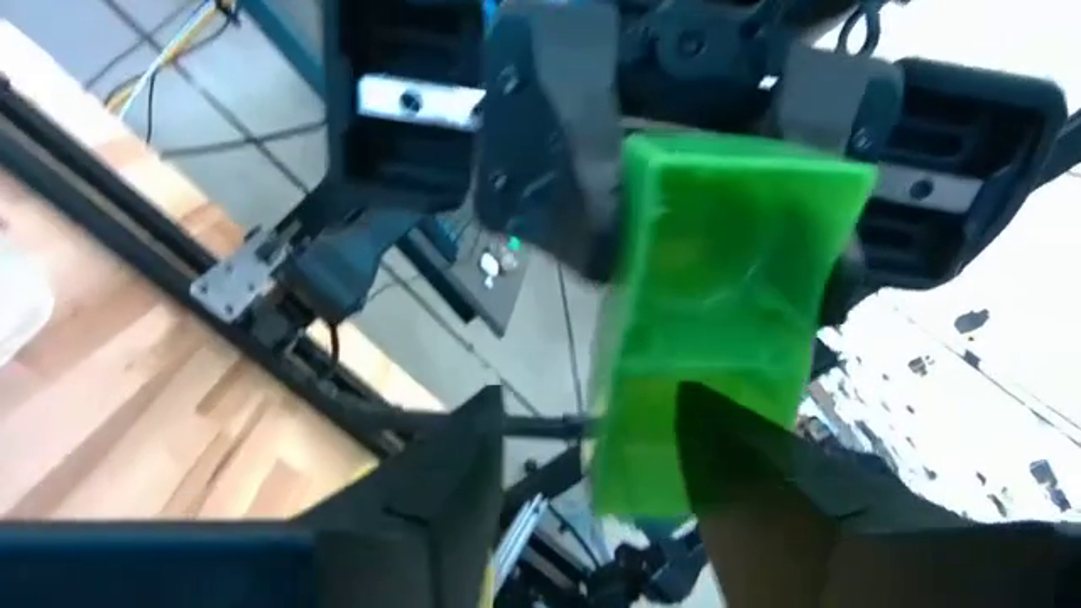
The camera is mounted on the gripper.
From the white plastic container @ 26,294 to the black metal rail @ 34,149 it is 17.1 centimeters.
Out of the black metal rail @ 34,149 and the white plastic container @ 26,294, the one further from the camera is the black metal rail.
